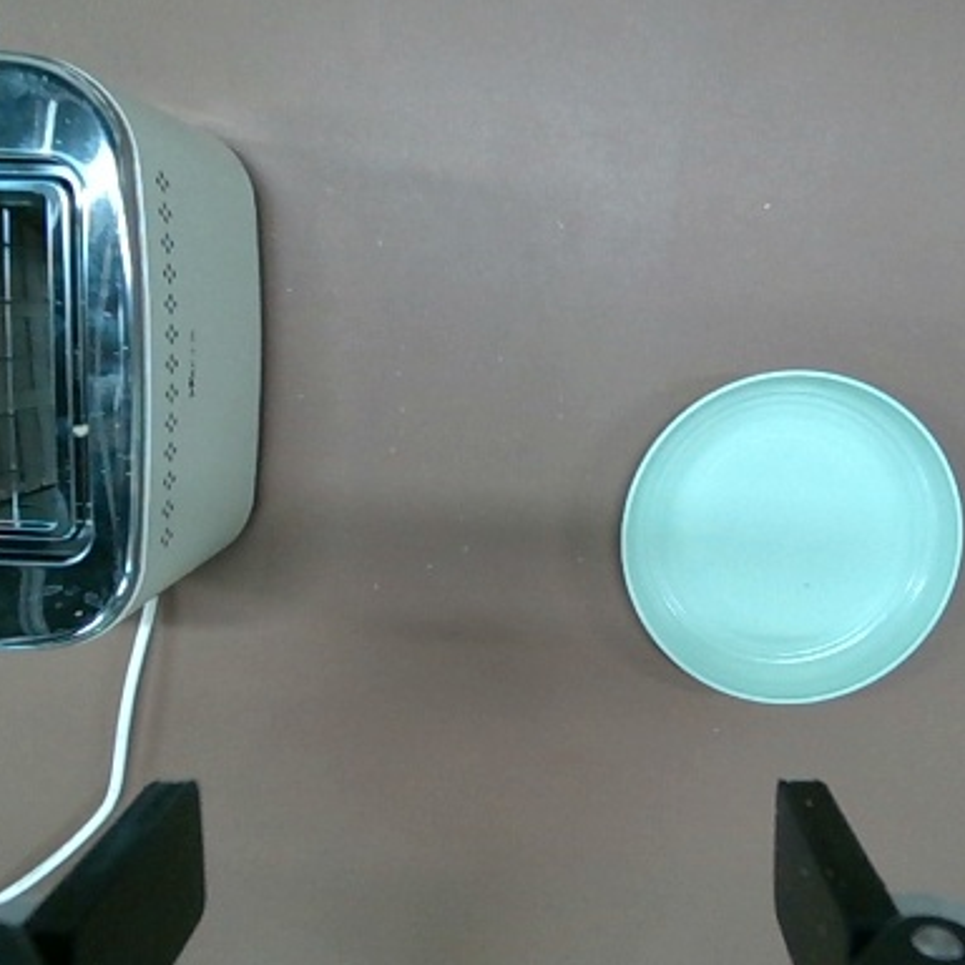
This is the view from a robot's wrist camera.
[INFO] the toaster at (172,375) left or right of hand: left
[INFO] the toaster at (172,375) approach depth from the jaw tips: 0.276 m
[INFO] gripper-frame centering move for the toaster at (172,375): left 0.161 m, up 0.064 m
